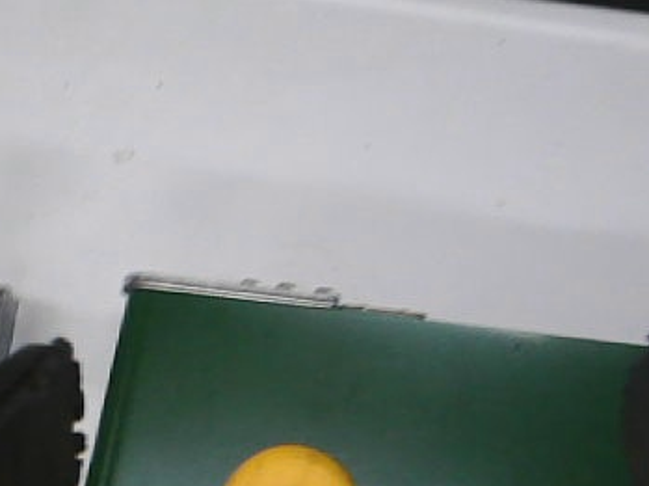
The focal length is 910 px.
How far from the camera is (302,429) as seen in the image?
1.062ft

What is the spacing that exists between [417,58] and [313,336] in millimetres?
182

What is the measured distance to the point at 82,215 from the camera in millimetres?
418

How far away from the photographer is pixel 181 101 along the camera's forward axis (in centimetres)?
44.1

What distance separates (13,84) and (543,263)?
0.265 m

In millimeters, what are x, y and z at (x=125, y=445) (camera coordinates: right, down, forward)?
(-68, 69, 320)

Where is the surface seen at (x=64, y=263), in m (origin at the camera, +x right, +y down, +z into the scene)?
(-0.115, 0.009, 0.410)

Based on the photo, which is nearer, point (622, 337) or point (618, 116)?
point (622, 337)

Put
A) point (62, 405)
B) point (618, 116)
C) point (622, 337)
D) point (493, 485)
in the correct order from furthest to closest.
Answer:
point (618, 116) → point (622, 337) → point (493, 485) → point (62, 405)

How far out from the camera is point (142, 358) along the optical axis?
1.080 ft

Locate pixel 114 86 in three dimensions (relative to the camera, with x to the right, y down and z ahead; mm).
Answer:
(-101, -76, 442)

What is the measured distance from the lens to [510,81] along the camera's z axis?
453 mm

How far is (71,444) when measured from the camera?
11.7cm

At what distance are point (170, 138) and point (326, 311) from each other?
14.3cm

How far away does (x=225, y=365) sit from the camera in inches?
12.96

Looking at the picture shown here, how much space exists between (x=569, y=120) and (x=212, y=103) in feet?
0.578

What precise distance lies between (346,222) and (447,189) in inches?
2.02

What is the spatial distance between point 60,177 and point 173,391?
145mm

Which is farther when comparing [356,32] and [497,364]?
[356,32]

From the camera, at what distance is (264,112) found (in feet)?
1.445

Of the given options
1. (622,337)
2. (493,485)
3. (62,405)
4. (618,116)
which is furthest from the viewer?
(618,116)

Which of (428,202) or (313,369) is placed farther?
(428,202)

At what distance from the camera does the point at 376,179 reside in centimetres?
43.0
